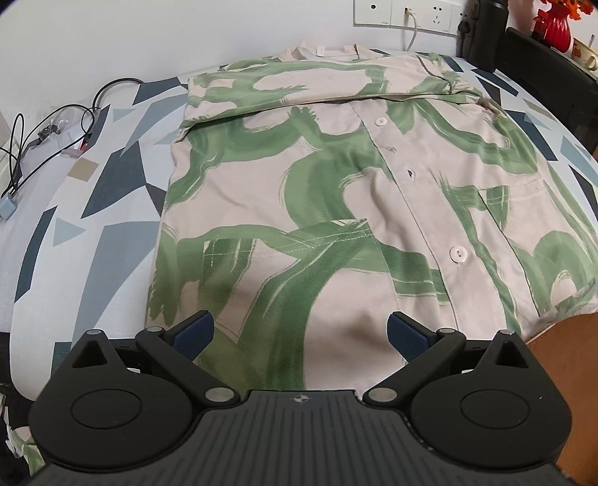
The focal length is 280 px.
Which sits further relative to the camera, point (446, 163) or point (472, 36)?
point (472, 36)

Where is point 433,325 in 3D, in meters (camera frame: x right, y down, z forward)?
(0.091, 0.053, 0.172)

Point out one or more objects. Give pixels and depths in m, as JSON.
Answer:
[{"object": "shirt", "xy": [336, 209], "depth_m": 0.239}, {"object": "patterned table", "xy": [75, 232], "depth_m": 0.260}]

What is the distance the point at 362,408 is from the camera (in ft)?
0.18

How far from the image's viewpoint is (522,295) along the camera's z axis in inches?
7.19

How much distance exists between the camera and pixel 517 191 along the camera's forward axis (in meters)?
0.24

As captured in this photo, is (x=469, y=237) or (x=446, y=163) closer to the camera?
(x=469, y=237)

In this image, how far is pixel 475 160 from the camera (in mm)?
272

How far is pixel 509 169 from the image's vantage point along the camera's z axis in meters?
0.26

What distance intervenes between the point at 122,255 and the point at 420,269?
0.26 m

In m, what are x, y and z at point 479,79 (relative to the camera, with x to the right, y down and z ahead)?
(0.393, -0.369, 0.436)

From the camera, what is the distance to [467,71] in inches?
17.90

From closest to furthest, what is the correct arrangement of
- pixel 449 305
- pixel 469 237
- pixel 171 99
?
1. pixel 449 305
2. pixel 469 237
3. pixel 171 99

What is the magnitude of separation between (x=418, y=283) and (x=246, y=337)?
0.13m

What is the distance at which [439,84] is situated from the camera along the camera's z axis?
326 millimetres

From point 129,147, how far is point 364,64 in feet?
1.35

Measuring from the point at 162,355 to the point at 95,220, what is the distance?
28.7 centimetres

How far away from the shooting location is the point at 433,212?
0.23 metres
